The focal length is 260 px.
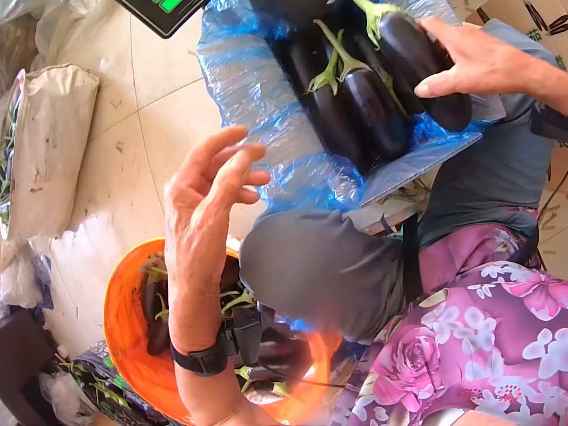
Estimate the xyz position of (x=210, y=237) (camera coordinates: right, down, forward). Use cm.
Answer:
(-5.5, 1.9, 19.0)

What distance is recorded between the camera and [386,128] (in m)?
0.34

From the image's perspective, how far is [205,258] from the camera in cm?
19.5

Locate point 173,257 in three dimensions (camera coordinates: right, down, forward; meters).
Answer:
(-0.089, 0.036, 0.195)

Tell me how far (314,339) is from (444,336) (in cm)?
28.1

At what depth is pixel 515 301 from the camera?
6.31 inches

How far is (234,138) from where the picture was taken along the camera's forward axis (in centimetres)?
22.6

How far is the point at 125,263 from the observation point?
0.53m

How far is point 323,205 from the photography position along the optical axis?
1.102 ft

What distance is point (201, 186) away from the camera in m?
0.22

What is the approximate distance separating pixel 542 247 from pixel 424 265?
810mm

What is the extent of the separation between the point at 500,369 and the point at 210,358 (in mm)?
259

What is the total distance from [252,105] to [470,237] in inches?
13.71

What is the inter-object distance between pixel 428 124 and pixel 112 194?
3.013ft

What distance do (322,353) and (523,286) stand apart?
14.05 inches

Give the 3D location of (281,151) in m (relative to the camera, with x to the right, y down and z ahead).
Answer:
(-0.004, -0.075, 0.319)

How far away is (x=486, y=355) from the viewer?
14.9 cm

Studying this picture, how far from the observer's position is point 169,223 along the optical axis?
19.6 cm
